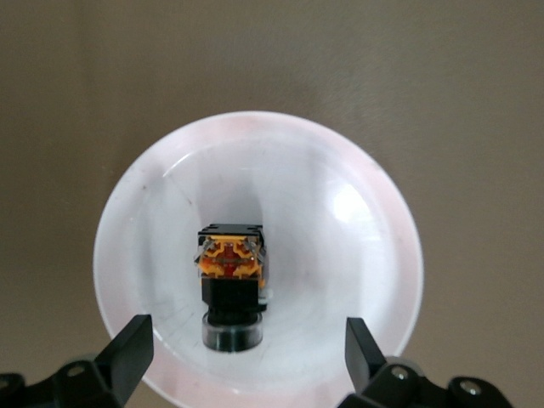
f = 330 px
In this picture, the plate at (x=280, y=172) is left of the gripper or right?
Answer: right
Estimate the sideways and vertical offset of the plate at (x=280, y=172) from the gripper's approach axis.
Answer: 0.6 inches to the right, 3.0 inches up
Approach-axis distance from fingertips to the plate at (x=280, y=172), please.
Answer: 1.3 inches
